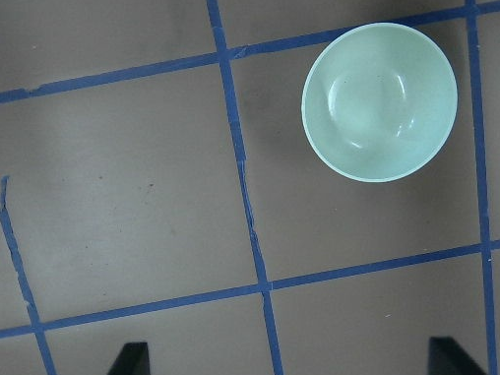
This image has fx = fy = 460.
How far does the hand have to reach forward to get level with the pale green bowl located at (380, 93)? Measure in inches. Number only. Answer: 11.7
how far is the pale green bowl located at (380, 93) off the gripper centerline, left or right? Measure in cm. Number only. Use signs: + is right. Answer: 11.1
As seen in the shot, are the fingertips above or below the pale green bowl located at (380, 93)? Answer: below
